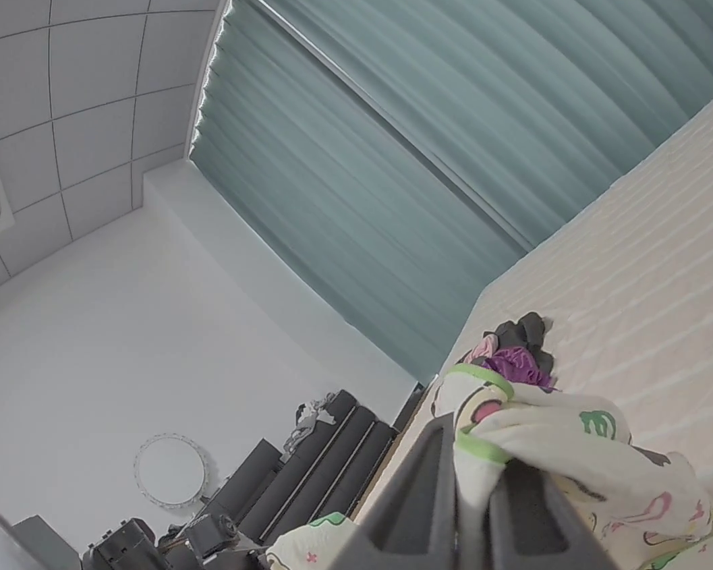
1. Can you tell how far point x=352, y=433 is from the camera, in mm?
2454 mm.
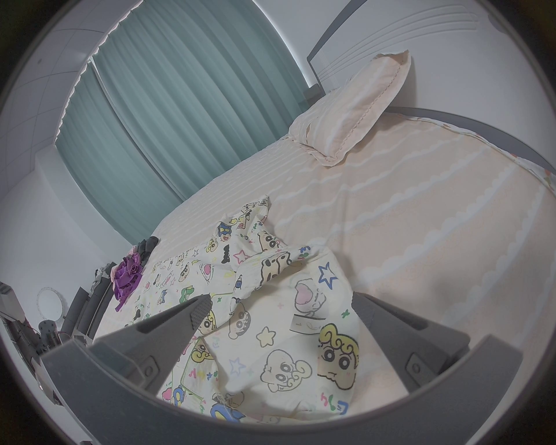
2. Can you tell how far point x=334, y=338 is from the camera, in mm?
87 mm.
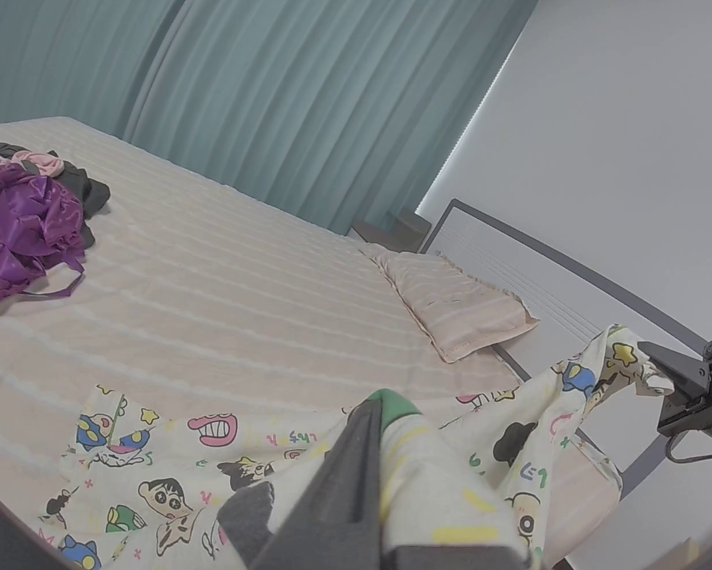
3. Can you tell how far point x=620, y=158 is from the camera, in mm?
769 mm.
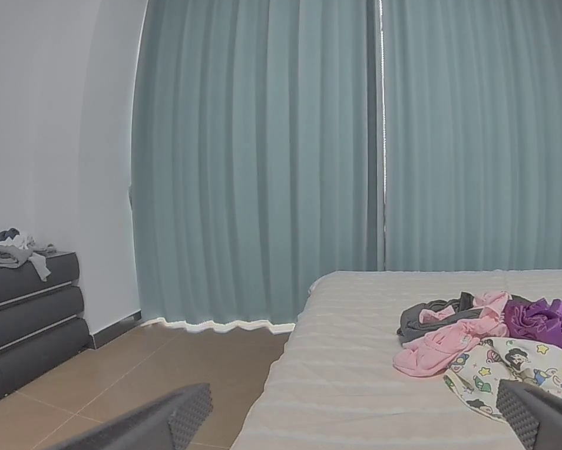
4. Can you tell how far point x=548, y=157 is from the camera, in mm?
1396 mm.
